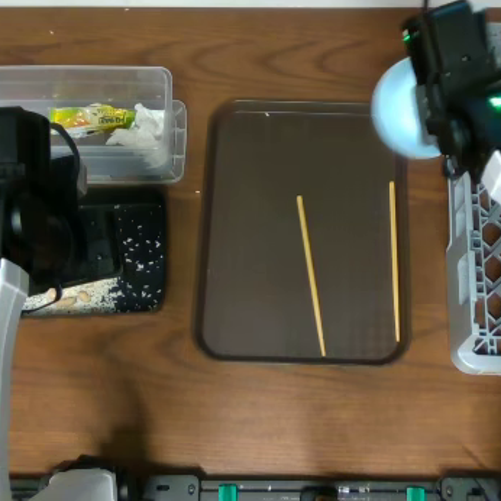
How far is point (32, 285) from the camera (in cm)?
61.6
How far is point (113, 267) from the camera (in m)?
0.61
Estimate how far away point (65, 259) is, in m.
0.58
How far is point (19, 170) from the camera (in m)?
0.50
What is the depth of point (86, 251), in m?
0.61
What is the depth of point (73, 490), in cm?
62.3
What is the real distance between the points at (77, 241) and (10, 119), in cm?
13.0
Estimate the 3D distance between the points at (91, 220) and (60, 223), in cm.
5.0
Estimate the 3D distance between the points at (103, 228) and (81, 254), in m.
0.03
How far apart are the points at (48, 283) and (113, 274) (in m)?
0.06
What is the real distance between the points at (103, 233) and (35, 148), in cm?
11.2
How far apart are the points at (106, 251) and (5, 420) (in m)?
0.21
